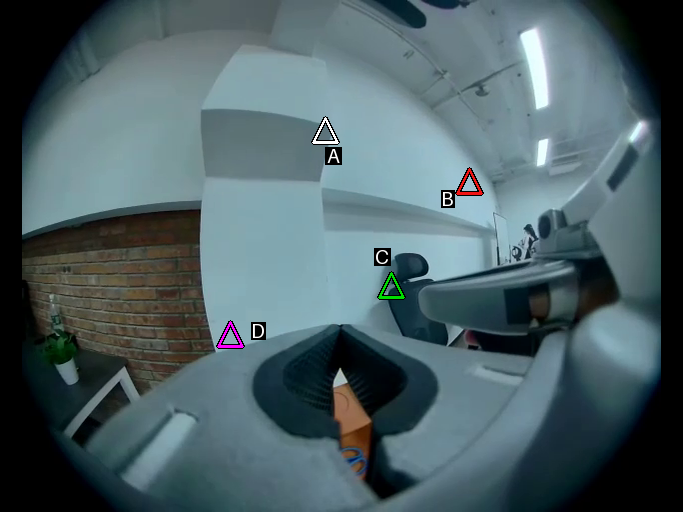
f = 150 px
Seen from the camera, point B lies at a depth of 159.3cm.
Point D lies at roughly 37.7cm from the camera.
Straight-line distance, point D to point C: 88.3cm.
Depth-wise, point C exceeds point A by 53.5cm.
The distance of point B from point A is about 227.2cm.
